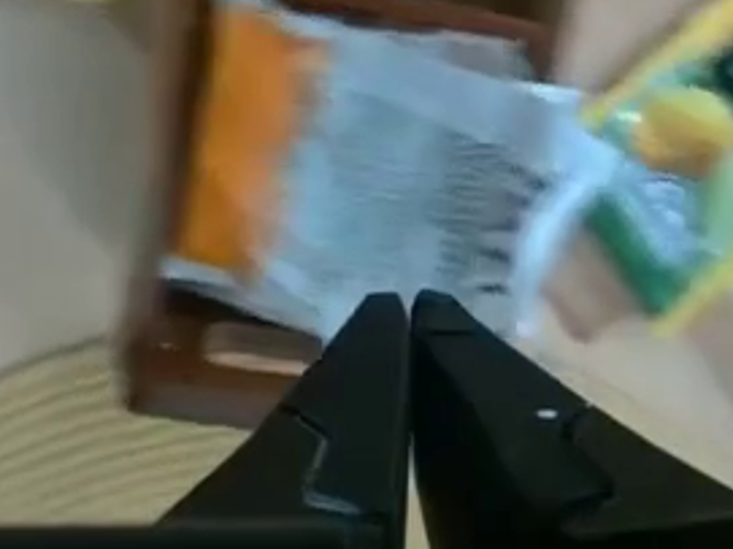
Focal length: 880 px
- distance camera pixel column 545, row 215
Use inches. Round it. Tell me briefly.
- 6 in.
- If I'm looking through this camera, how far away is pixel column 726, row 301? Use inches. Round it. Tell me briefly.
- 10 in from the camera.
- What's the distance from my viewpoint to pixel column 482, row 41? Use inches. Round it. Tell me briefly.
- That's 6 in.
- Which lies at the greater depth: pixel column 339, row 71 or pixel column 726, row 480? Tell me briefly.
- pixel column 726, row 480
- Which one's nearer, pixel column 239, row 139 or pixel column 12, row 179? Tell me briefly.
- Should be pixel column 239, row 139.
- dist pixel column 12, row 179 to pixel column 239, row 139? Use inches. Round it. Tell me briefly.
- approx 3 in
